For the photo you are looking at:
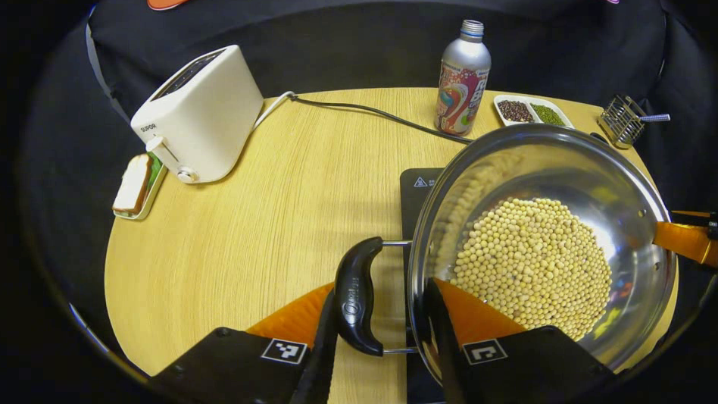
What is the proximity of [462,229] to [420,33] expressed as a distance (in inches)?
17.02

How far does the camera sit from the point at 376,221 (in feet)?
0.850

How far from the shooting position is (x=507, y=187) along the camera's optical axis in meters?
0.196

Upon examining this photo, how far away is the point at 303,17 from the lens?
32.9 cm

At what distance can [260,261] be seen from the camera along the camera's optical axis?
9.79 inches

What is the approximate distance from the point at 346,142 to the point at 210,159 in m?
0.198

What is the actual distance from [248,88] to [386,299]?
414 mm

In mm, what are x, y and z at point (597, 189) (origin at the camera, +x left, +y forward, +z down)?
(-245, 160, -9)

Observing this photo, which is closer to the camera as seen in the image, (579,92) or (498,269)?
(498,269)

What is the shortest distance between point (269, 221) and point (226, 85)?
242mm

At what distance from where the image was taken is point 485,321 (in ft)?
0.285

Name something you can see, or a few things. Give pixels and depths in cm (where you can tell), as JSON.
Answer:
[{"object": "wooden table", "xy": [273, 210], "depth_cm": 28.1}, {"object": "white toaster", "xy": [201, 111], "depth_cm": 24.6}, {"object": "cable", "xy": [385, 114]}, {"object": "steel pot", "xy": [591, 172], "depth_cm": 15.7}, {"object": "metal bottle", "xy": [463, 77], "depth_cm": 24.6}, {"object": "sandwich plate", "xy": [135, 183]}]

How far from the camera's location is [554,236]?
18.0 centimetres

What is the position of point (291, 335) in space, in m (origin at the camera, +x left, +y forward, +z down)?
(0.031, 0.088, 0.065)

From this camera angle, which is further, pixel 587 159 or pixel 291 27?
pixel 291 27

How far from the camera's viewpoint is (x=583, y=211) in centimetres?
17.6

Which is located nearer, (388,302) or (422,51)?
(388,302)

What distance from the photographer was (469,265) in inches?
7.33
